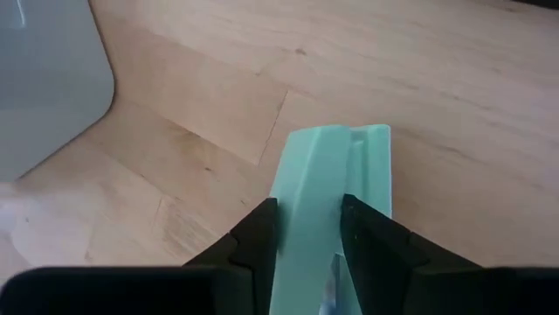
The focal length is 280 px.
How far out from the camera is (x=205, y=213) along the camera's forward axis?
0.172 meters

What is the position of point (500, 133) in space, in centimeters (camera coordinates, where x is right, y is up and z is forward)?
(9.1, 1.1, 11.5)

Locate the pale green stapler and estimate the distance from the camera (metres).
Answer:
(336, 189), 0.107 metres

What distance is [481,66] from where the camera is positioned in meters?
0.116

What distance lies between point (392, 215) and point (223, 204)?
94mm

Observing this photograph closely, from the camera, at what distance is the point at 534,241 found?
11.3cm

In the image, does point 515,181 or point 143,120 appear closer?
point 515,181

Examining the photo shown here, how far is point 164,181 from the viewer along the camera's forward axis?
18.3 centimetres

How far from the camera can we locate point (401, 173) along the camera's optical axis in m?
0.130

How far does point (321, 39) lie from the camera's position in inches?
5.50

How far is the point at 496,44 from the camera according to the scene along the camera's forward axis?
114 millimetres

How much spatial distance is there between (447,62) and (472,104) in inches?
0.82

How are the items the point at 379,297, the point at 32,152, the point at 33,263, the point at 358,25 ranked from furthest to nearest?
the point at 33,263 > the point at 32,152 > the point at 358,25 > the point at 379,297

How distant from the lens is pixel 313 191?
0.105m

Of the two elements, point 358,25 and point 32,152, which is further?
point 32,152

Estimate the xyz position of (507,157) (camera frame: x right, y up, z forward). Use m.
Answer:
(0.093, 0.001, 0.115)

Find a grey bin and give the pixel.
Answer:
(48, 79)

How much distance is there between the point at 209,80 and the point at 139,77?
2.20 inches

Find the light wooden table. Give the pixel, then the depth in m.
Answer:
(437, 104), 0.123 m
